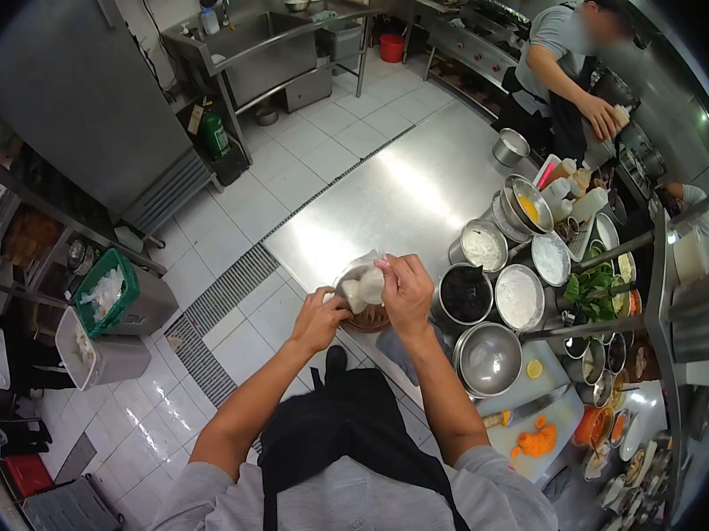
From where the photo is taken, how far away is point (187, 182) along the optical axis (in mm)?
1284

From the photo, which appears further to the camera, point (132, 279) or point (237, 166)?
point (237, 166)

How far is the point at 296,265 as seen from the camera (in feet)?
2.090

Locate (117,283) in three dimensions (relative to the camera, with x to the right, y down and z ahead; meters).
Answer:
(-1.094, 0.071, 0.902)

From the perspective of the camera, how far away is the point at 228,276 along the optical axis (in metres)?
1.502

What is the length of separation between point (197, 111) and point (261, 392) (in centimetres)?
153.7

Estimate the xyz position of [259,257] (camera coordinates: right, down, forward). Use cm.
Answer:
(-56.7, -5.4, 157.0)

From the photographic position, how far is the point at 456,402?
0.365 m

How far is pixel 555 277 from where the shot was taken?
0.627m

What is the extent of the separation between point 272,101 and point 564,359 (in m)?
2.229

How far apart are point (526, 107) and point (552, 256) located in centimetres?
79.4

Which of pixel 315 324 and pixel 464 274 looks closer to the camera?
pixel 315 324

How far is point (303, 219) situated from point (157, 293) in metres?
1.425

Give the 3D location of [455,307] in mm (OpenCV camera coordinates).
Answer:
(227, 92, 576)

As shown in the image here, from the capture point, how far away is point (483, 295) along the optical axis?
1.970 ft

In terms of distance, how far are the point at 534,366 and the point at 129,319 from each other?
173.1 cm

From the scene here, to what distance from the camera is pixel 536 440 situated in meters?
0.480

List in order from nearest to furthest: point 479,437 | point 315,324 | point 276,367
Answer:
point 479,437
point 276,367
point 315,324

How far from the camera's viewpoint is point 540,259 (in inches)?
25.13

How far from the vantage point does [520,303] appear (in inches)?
23.64

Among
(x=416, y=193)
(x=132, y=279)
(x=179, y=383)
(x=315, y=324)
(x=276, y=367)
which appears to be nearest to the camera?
(x=276, y=367)

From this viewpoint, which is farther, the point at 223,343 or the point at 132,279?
the point at 223,343

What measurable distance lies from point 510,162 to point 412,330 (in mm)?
787
